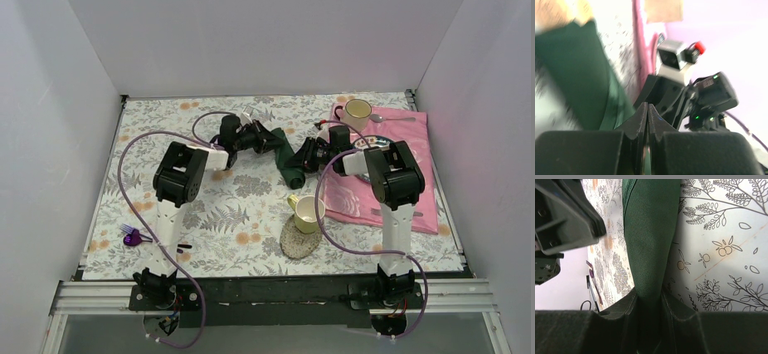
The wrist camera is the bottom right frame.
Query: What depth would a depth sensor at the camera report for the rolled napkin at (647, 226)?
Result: Depth: 10.0 cm.
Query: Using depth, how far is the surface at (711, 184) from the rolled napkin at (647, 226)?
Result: About 4.8 cm apart.
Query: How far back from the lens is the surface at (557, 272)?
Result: 26.6 cm, roughly.
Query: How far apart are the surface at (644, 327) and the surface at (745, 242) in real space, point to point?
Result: ~9.4 cm
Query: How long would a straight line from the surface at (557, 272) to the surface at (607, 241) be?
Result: roughly 12.0 cm
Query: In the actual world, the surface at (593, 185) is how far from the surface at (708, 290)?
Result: About 44.0 cm.
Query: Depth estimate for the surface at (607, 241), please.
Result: Somewhere near 33.0 cm.
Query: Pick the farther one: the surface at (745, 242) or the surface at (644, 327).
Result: The surface at (644, 327) is more distant.
